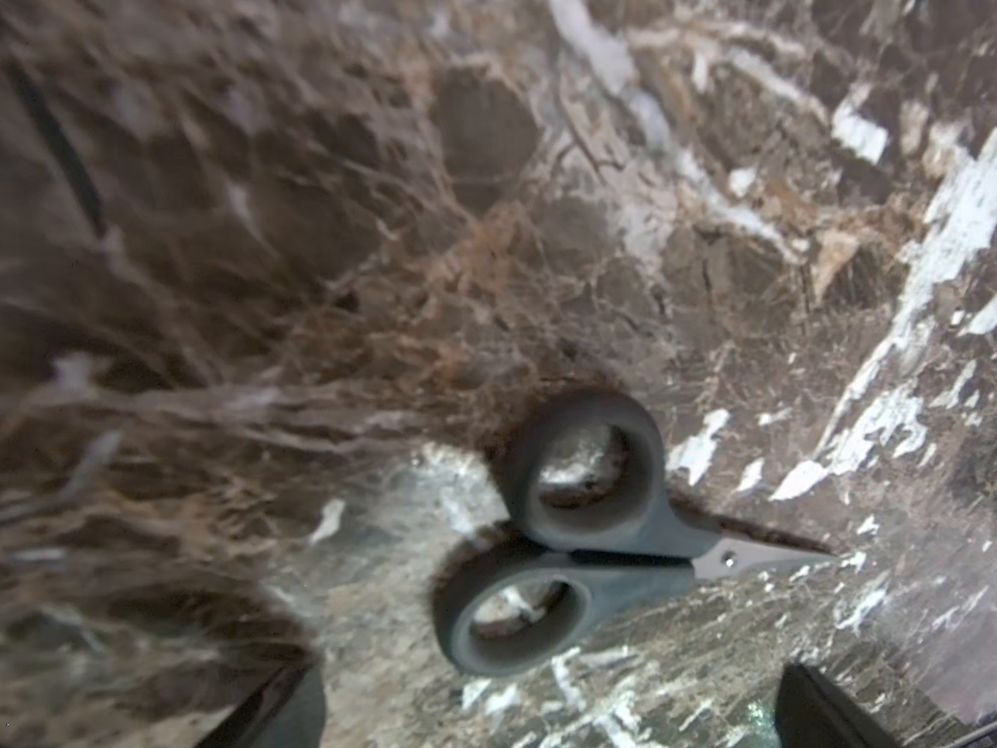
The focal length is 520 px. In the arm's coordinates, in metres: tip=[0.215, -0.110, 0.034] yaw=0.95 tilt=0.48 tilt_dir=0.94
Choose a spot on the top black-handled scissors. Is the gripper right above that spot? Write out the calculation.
Top black-handled scissors: at (618, 549)
Spot straight below the gripper: (499, 598)
Gap right in the image ≈ 0.024 m
Gap up in the image ≈ 0.011 m
Image right, in the arm's axes = (cos(yaw), sin(yaw)) = (cos(0.95), sin(0.95)) = (0.582, 0.813)
Image up, in the arm's axes = (-sin(yaw), cos(yaw)) = (-0.813, 0.582)
Move = gap right × image right + gap up × image up = 0.024 × (0.582, 0.813) + 0.011 × (-0.813, 0.582) = (0.005, 0.026) m
Goal = tip + move = (0.215, -0.110) + (0.005, 0.026) = (0.220, -0.084) m
Distance to move = √(0.005² + 0.026²) = 0.026 m
Lined up (within 0.02 m)? 0.026 ≥ 0.02, so no
